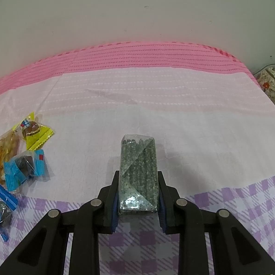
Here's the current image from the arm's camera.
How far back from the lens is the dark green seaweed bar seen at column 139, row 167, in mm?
100 mm
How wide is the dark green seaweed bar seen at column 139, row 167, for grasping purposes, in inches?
1.0 in
